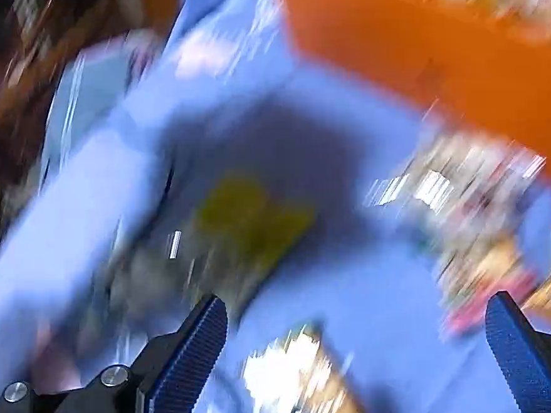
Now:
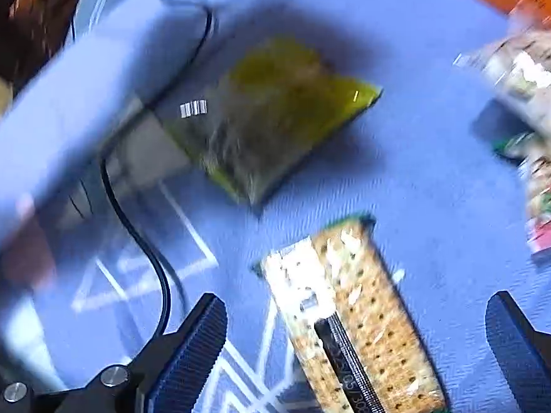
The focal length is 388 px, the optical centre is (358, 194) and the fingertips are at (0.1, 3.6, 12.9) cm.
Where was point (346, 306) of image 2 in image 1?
[310, 388]
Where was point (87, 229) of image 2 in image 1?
[99, 351]
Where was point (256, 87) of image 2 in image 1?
[218, 225]
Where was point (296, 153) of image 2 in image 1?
[257, 277]
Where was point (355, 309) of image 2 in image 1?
[317, 390]
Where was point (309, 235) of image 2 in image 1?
[276, 338]
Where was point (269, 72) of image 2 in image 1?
[228, 208]
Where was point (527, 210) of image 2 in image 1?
[441, 303]
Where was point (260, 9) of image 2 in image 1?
[213, 139]
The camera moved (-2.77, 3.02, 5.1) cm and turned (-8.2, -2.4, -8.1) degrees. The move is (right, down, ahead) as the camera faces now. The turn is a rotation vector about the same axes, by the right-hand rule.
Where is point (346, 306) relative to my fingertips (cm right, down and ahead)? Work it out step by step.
Same point in image 1: (310, 388)
Lens distortion: too large to triangulate
Depth by eye: about 15.4 cm
Right of the camera: about -0.5 cm
Down from the camera: about 4.6 cm
From the fingertips = (right, down, depth) - fingertips = (-0.5, 4.6, 15.4) - (0.1, 3.6, 12.9) = (-0.6, 1.0, 2.5) cm
Between the fingers? no
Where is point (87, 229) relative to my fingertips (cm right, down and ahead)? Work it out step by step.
Same point in image 1: (99, 351)
Lens distortion: too large to triangulate
Depth by eye: about 19.2 cm
Right of the camera: about -16.4 cm
Down from the camera: about 2.1 cm
From the fingertips = (right, down, depth) - fingertips = (-16.4, 2.1, 19.2) - (0.1, 3.6, 12.9) = (-16.5, -1.5, 6.3) cm
Between the fingers? no
